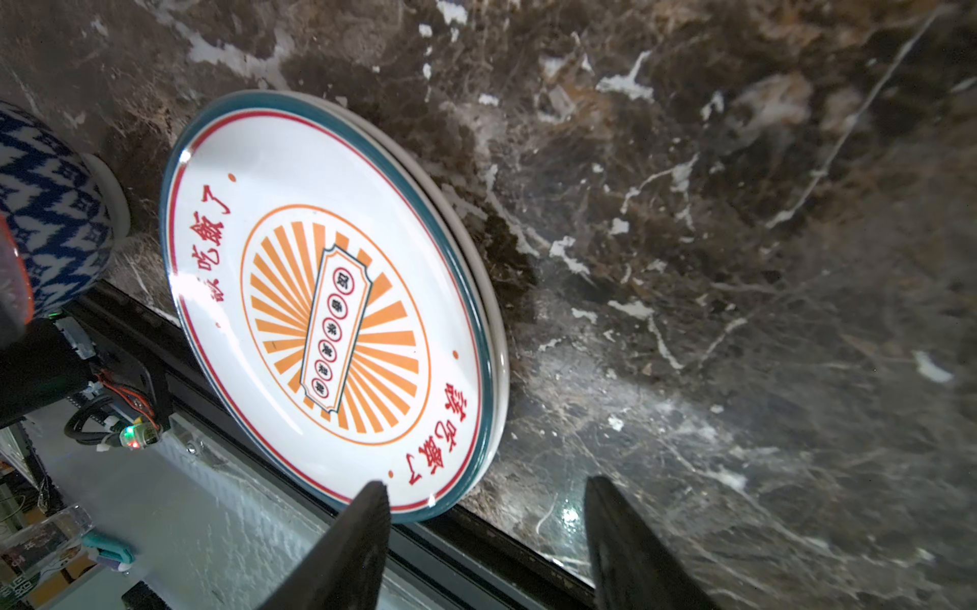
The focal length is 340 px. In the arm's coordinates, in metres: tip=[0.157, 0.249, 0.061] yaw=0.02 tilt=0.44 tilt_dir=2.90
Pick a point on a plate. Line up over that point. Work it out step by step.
Plate: pixel (327, 295)
Spot straight below the gripper: (537, 392)
Gap right in the picture: about -0.092 m
Gap up in the picture: about 0.031 m
Picture right, in the arm's axes = (cos(yaw), sin(yaw)) = (cos(0.02), sin(0.02)) = (1.000, 0.020)
Picture up, in the arm's axes = (-sin(yaw), cos(yaw)) = (-0.020, 1.000)
Move = gap right * picture right + gap up * picture up = -0.092 * (1.000, 0.020) + 0.031 * (-0.020, 1.000) = (-0.093, 0.029) m
Target = tip + move = (0.157, 0.249) + (-0.093, 0.029) = (0.064, 0.278) m
Length of the move = sqrt((-0.093)^2 + 0.029^2) = 0.097 m
Lined up to begin with (within 0.02 m)? 0.097 >= 0.02, so no
